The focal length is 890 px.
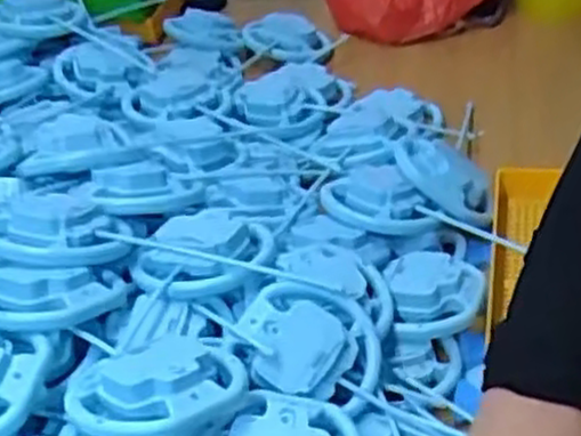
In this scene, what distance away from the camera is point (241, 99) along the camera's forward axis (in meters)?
0.944

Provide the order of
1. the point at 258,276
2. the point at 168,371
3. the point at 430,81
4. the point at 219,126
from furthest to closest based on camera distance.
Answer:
the point at 430,81 > the point at 219,126 > the point at 258,276 > the point at 168,371

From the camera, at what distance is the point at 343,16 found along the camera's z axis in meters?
1.199

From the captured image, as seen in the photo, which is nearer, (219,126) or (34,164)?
(34,164)

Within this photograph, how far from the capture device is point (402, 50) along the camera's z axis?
1.158 metres

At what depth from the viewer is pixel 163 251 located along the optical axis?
654 millimetres

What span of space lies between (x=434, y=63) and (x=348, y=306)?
61.8cm

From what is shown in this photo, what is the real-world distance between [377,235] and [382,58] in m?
0.475

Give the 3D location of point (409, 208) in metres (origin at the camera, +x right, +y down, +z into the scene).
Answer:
(0.100, -0.008, 0.745)

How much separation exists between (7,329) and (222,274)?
5.79 inches

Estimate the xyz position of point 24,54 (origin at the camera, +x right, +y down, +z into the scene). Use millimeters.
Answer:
(-294, -180, 1025)

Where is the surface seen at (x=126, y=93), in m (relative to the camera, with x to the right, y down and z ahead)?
(-0.174, -0.132, 0.975)

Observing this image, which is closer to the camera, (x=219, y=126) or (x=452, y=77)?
(x=219, y=126)

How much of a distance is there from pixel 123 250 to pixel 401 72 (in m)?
0.609

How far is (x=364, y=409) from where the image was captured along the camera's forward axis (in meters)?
0.579

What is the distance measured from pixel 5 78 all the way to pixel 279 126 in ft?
1.001

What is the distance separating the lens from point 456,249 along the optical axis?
781 mm

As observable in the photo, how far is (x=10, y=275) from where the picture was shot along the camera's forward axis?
0.601 metres

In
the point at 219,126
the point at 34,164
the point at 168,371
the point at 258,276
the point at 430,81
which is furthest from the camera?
the point at 430,81

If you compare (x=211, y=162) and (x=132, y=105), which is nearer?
(x=211, y=162)

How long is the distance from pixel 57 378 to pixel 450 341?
0.926ft

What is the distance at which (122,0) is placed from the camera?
1.181 meters

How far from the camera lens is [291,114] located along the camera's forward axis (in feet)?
3.031
